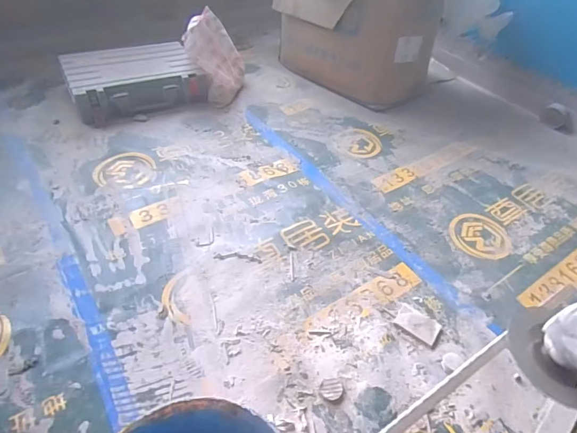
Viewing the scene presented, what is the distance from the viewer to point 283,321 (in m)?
0.83

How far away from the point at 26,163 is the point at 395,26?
1186 millimetres

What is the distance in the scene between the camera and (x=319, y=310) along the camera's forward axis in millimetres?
857

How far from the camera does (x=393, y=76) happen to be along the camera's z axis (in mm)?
1393

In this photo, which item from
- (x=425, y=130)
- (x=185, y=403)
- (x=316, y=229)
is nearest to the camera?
(x=185, y=403)

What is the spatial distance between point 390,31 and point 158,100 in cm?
80.3

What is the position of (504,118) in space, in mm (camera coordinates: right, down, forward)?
(818, -372, 1505)

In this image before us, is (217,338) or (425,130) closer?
(217,338)

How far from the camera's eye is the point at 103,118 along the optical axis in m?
1.26

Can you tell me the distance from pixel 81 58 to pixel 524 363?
62.25 inches

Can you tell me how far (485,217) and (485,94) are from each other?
0.79 metres

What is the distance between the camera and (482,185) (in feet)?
3.96

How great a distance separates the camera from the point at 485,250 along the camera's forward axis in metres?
1.02

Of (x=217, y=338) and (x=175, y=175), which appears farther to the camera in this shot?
(x=175, y=175)

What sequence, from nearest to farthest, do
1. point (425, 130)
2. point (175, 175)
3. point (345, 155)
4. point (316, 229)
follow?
point (316, 229)
point (175, 175)
point (345, 155)
point (425, 130)

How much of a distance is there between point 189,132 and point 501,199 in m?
0.98

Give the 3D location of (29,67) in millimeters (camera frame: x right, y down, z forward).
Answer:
(-934, -536, 1434)

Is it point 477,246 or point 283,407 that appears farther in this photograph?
point 477,246

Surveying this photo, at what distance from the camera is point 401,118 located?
146.3 centimetres

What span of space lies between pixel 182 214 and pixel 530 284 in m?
0.87

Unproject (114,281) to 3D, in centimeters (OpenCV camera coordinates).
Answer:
(-38.0, 14.1, 86.5)

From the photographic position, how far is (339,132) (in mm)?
1359

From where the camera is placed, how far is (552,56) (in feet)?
4.85
